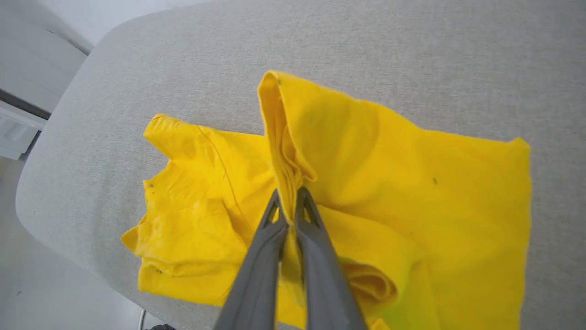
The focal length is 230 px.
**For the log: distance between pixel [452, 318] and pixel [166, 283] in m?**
0.244 metres

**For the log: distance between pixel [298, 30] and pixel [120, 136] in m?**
0.290 metres

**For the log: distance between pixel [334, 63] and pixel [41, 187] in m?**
0.523 metres

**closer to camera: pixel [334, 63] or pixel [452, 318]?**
pixel [452, 318]

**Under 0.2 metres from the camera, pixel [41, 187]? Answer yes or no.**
no

